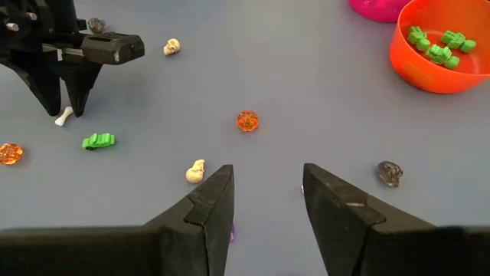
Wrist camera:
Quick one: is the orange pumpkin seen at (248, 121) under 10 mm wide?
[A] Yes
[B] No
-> [B] No
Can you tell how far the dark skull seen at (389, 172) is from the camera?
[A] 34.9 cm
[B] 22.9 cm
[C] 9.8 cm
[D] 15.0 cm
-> [B] 22.9 cm
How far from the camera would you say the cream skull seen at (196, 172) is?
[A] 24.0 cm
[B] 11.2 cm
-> [A] 24.0 cm
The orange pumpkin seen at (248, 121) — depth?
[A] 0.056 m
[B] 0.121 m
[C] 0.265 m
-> [C] 0.265 m
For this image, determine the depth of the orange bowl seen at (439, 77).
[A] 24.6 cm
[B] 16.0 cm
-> [A] 24.6 cm
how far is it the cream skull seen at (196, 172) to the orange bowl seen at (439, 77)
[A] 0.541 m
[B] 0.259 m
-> [B] 0.259 m
